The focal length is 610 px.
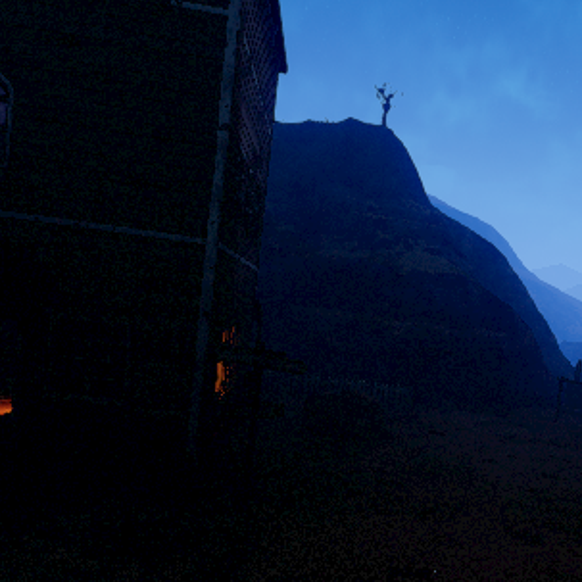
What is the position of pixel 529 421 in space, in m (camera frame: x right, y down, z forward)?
(11.14, 6.08, 26.81)

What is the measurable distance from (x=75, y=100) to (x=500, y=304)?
93.9 feet

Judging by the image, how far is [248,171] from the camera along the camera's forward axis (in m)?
15.5

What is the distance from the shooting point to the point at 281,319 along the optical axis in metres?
30.8

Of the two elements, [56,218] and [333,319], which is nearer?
[56,218]

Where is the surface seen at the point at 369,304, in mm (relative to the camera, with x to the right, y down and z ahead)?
(4491, 861, 33776)

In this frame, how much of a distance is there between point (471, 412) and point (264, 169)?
15004 millimetres

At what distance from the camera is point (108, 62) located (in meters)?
12.0

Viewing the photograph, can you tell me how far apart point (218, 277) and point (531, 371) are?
25539 millimetres

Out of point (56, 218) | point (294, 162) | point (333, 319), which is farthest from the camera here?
point (294, 162)

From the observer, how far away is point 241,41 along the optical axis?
12621 millimetres

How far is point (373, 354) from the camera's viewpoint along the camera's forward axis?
28936 millimetres

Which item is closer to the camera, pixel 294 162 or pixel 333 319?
pixel 333 319

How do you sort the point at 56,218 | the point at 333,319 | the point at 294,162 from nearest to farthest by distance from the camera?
1. the point at 56,218
2. the point at 333,319
3. the point at 294,162

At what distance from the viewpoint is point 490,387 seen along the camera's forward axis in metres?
29.4

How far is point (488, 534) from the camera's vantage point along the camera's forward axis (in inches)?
452

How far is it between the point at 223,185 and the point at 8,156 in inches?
143

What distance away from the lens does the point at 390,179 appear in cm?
5330

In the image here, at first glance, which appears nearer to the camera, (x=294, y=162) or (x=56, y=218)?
(x=56, y=218)

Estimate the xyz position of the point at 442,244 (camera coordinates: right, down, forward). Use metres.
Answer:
(11.01, -3.15, 43.55)

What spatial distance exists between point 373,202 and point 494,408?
25.4 metres

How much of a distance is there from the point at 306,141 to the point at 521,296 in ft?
79.0

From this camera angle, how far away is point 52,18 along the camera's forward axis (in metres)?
12.1
